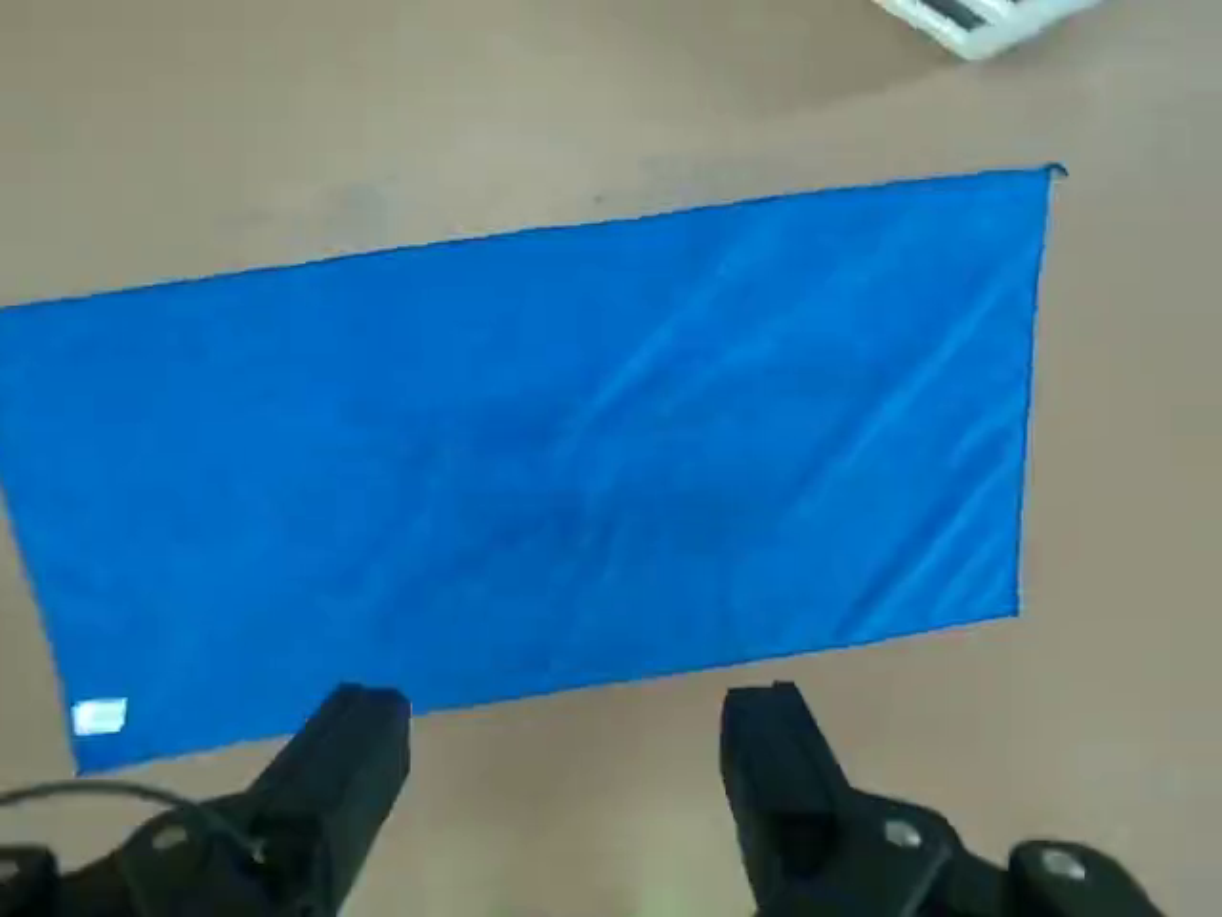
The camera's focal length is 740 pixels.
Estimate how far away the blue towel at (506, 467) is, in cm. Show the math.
Actual span ≈ 73.7 cm
Opposite edges: (20, 544), (1028, 386)
Span in pixels = √((1028 − 20)² + (544 − 386)²) = 1020 px
Depth = focal length × actual span ÷ span in pixels = 740 × 73.7 ÷ 1020 = 53.5 cm
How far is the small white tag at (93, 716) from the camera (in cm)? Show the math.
Actual span ≈ 3.7 cm
Opposite edges: (73, 718), (125, 715)
Span in pixels = √((125 − 73)² + (718 − 715)²) = 52 px
Depth = focal length × actual span ÷ span in pixels = 740 × 3.7 ÷ 52 = 52.7 cm
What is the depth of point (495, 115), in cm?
47.6
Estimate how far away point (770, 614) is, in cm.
57.6
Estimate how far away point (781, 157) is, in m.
0.495
